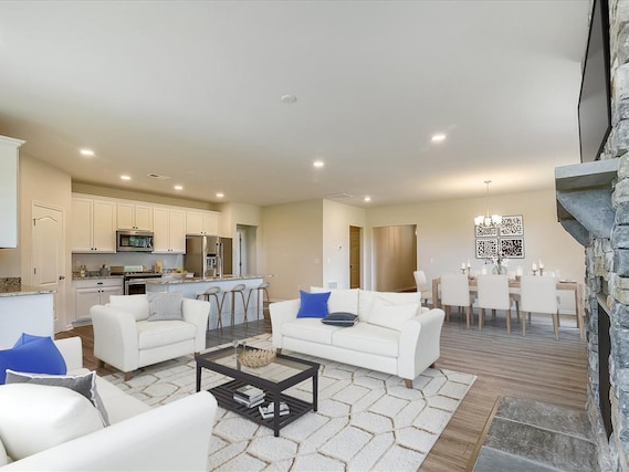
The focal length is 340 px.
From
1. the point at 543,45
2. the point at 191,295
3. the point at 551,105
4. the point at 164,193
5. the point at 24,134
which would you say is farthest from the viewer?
the point at 164,193

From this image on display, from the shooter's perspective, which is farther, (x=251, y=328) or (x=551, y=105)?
(x=251, y=328)

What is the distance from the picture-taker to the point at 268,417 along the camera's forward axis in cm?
253

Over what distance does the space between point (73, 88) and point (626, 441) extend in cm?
399

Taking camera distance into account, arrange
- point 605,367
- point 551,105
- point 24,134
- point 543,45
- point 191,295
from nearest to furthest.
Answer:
point 605,367 < point 543,45 < point 551,105 < point 24,134 < point 191,295

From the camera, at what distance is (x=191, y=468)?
1410 mm

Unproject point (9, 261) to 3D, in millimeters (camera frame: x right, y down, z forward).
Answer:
(-4099, 342, 4463)

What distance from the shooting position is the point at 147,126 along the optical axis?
3660mm

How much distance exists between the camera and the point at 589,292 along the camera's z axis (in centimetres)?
236

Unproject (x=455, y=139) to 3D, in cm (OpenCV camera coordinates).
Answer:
(170, -116, 415)

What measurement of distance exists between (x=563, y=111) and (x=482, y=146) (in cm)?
105

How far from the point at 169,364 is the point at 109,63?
3.09m

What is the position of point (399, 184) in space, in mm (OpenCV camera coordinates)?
(1641, -1005, 6634)

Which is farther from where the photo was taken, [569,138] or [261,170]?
[261,170]

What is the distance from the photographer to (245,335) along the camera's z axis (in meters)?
5.23

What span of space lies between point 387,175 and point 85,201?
5.60 meters

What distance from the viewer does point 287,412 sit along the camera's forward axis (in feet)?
8.55

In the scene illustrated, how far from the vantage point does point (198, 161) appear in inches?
200

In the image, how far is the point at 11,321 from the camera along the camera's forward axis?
3.36m

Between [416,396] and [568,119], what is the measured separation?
3.21 meters

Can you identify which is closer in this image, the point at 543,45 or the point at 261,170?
the point at 543,45

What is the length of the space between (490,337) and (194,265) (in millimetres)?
6066

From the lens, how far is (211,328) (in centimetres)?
570
